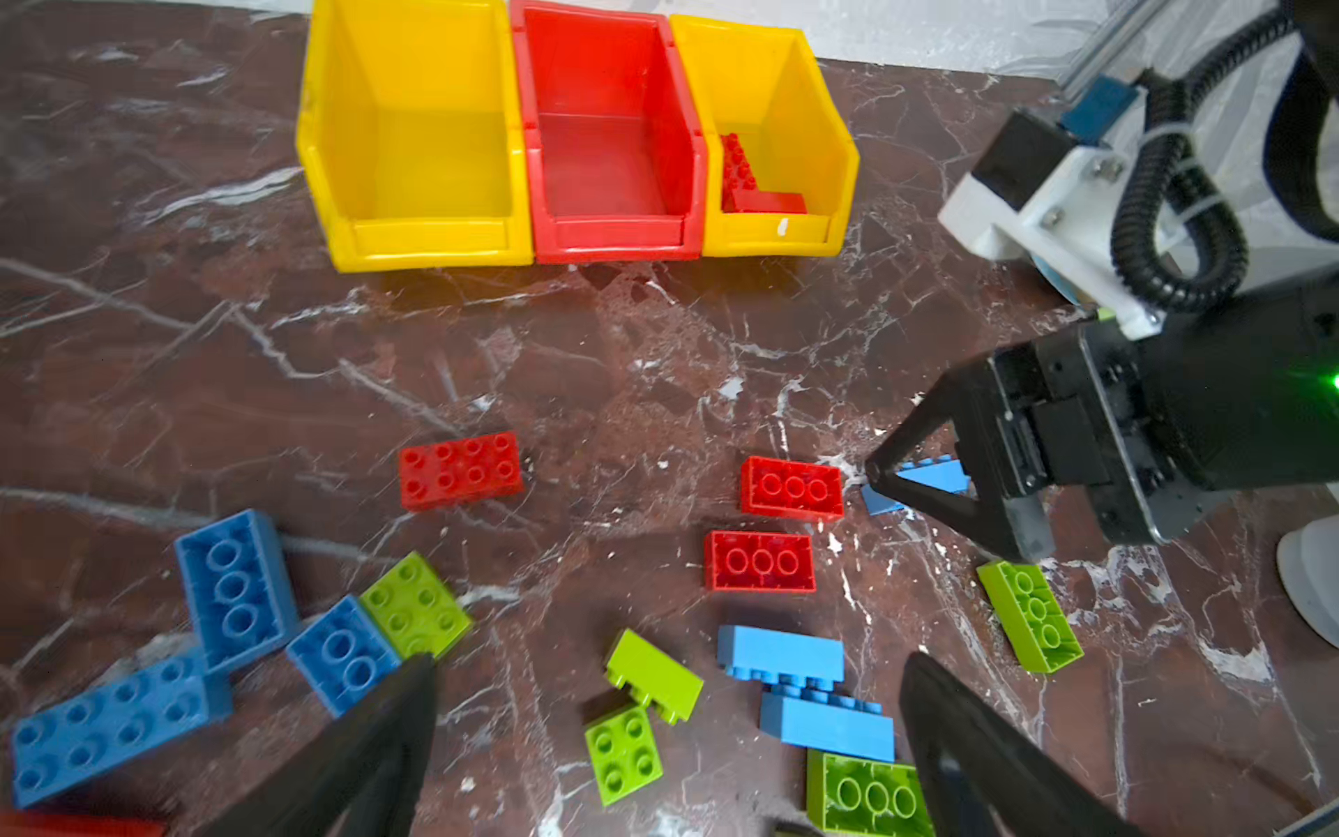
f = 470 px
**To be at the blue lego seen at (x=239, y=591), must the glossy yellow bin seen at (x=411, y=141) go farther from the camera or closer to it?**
Closer

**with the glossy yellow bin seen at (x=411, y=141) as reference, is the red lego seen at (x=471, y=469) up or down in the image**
Down

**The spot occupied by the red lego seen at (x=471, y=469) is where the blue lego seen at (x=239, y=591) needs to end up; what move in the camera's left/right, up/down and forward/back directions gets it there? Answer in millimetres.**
Right: 102 mm / up: 53 mm / forward: 34 mm

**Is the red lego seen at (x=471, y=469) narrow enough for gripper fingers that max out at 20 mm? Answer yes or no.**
No

